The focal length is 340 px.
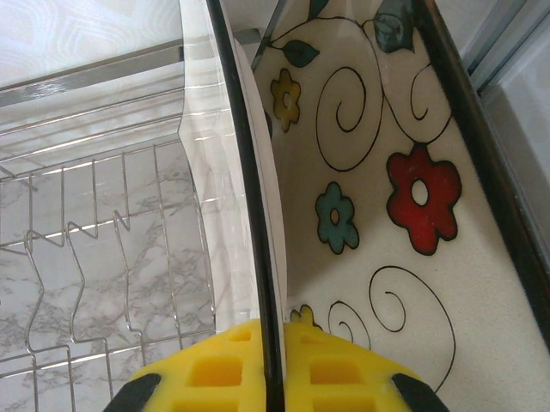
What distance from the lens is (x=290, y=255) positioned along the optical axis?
0.215 m

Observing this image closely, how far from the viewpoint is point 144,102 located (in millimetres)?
282

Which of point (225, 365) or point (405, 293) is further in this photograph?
point (405, 293)

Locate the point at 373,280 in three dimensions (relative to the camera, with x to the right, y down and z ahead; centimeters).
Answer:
(4.2, 3.0, 14.3)

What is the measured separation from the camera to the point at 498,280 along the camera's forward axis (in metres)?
0.087

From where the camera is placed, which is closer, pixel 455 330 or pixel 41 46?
pixel 455 330

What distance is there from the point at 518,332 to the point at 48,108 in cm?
31.6

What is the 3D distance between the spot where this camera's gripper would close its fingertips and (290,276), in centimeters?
12.5

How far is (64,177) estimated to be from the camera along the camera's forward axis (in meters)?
0.333

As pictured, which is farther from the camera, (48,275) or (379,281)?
(48,275)

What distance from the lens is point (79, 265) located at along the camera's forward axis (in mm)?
316

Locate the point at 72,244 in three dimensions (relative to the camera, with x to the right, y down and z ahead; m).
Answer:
(-0.193, 0.034, 0.321)

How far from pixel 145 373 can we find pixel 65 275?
30.6 centimetres

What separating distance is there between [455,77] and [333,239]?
9.5 centimetres

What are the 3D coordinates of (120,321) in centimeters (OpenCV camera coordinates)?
(-13.7, 10.1, 30.0)

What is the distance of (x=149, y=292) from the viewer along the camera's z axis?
0.304 metres

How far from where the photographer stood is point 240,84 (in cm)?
7.4

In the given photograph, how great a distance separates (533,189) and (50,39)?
1.311 ft

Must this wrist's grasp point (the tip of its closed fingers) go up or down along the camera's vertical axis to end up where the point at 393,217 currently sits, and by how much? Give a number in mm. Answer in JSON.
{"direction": "up", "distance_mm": 33}

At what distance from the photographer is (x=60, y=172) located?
33.5 centimetres

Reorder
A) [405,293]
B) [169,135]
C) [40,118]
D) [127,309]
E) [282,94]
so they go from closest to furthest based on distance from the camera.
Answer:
[405,293] → [282,94] → [40,118] → [127,309] → [169,135]

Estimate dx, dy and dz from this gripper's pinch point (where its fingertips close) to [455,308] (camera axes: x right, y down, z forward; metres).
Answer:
(0.056, -0.005, 0.011)

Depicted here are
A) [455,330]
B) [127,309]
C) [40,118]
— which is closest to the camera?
[455,330]

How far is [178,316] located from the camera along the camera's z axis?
29.7 cm

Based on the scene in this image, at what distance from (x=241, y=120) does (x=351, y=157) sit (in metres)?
0.088

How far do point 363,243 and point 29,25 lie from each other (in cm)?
22.6

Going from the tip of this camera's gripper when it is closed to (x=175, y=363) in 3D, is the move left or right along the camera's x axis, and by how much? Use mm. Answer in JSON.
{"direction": "left", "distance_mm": 20}
